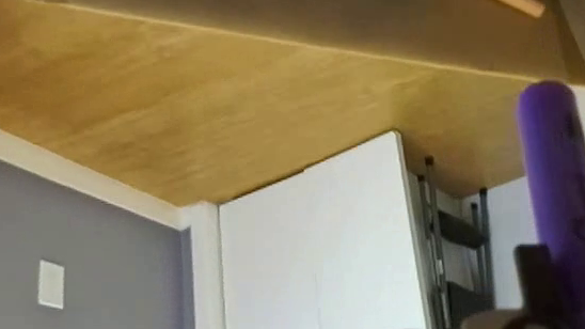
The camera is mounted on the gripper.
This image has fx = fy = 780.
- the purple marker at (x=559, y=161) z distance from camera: 0.17m.
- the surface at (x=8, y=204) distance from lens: 2.52m.
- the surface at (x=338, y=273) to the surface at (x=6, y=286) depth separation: 0.39m.
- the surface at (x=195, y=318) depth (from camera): 2.99m.
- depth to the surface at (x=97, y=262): 2.75m.
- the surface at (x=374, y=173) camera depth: 2.87m.
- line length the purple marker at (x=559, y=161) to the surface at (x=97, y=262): 2.69m.
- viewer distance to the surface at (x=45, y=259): 2.56m.
